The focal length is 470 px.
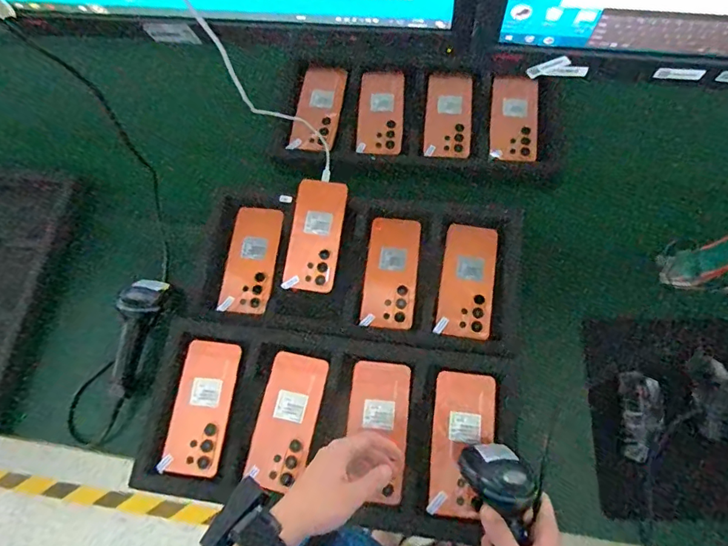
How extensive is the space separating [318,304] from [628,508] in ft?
1.654

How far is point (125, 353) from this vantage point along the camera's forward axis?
2.397ft

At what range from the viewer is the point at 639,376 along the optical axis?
0.669 meters

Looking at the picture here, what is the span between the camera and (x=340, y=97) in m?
0.849

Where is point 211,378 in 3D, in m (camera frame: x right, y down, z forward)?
(-0.216, 0.148, 0.697)

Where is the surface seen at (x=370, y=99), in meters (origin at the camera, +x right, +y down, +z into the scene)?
(0.011, -0.312, 0.830)

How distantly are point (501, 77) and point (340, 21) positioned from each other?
0.571 m

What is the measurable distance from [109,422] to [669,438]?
2.586ft

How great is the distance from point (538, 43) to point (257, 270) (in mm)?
561

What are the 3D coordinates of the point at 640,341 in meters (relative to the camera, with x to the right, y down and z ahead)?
(0.402, 0.099, 0.683)

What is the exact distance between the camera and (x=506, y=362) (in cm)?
68.1

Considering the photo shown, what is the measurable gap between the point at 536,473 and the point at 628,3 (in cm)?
46.4

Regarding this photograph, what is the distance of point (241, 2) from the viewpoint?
0.333 m

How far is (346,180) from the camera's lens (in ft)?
2.519

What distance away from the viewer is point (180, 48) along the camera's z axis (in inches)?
25.99

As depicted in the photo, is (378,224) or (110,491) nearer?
(378,224)

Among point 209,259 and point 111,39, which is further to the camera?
point 209,259

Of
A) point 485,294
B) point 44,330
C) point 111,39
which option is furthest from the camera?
point 44,330

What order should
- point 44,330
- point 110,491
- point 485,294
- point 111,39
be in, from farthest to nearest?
point 110,491 → point 44,330 → point 485,294 → point 111,39

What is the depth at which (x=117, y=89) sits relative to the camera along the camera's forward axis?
2.186 ft

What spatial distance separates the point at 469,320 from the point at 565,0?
496 mm

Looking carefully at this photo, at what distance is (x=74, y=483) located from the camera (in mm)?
1488

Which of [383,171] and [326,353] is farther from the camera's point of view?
[383,171]
